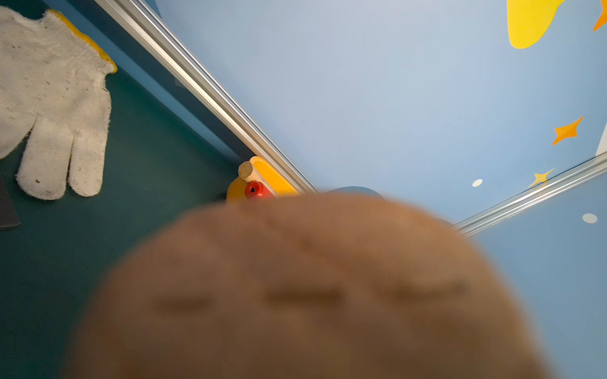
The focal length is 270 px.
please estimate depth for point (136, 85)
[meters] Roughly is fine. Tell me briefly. 0.36m.
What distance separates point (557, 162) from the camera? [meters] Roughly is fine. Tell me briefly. Maybe 0.67m.
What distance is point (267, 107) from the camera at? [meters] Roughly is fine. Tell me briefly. Looks like 0.45m.
